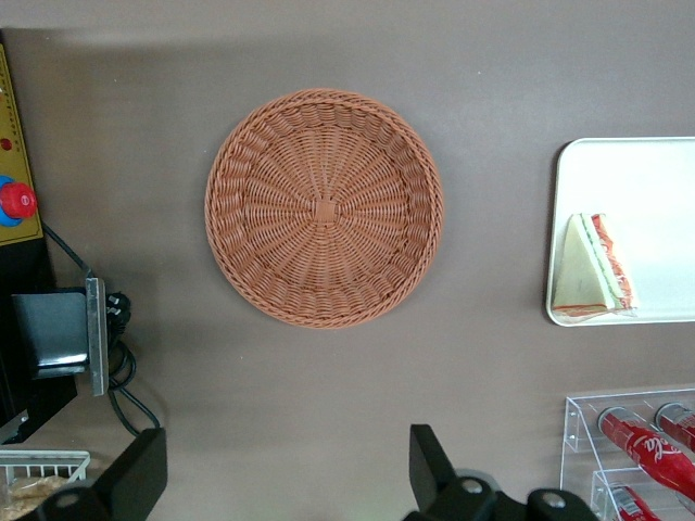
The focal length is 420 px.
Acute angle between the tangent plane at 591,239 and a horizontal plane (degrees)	53 deg
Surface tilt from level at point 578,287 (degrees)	88 deg
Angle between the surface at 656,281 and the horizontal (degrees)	0 deg
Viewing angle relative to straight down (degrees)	10 deg
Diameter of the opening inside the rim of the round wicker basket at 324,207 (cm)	28 centimetres
